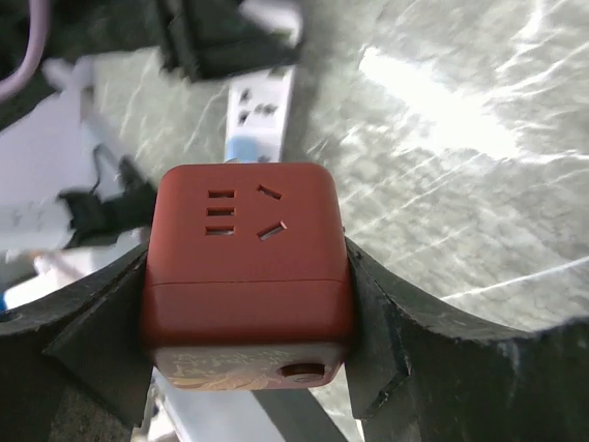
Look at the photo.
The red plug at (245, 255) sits 4.2 in from the camera.
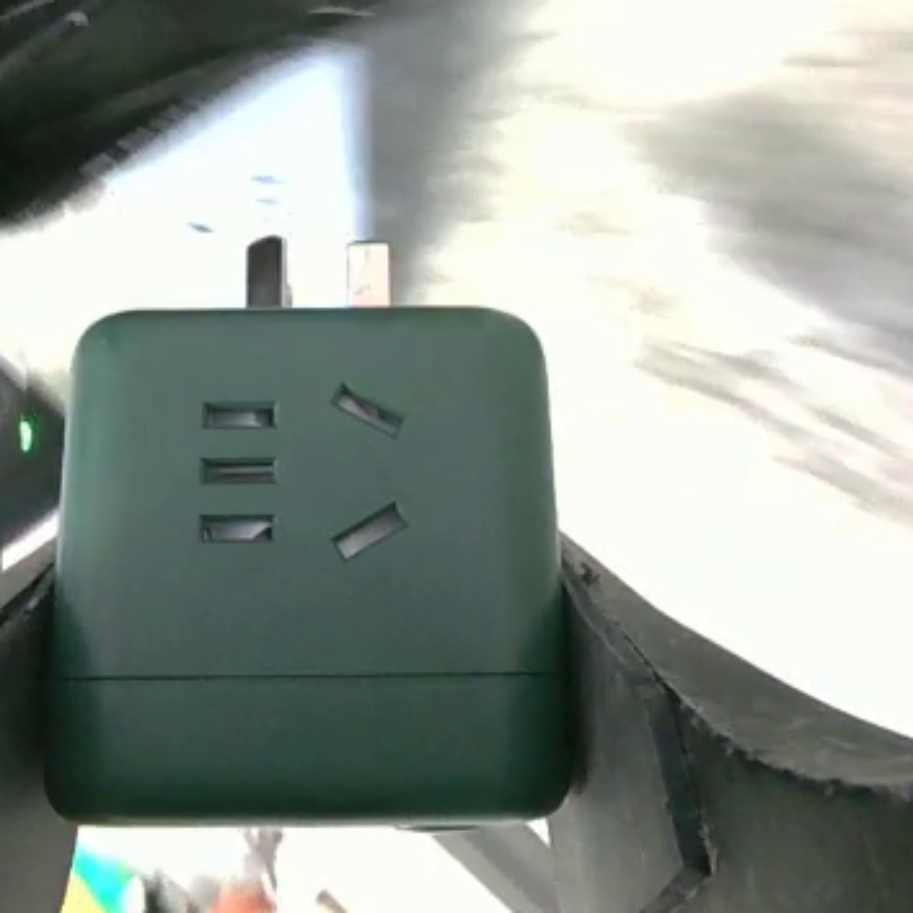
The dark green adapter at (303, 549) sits 4.2 in from the camera.
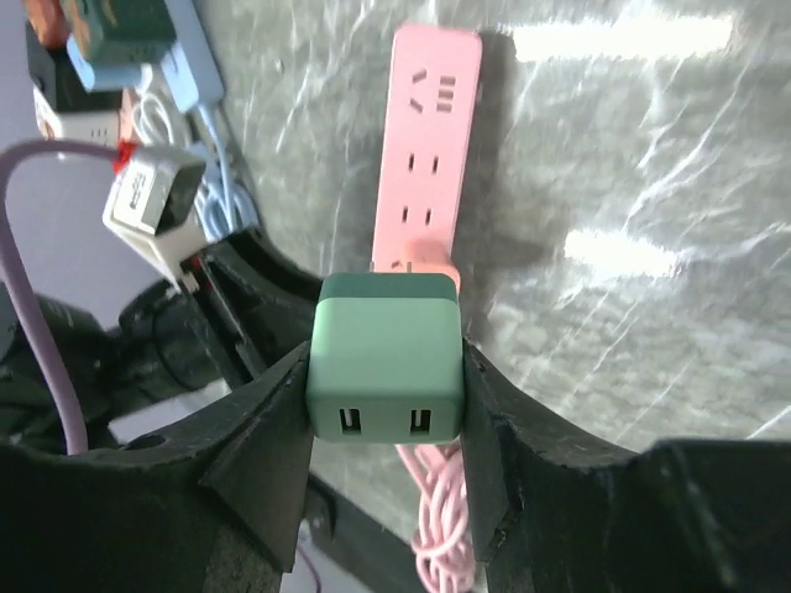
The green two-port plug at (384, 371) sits 4.8 in from the camera.
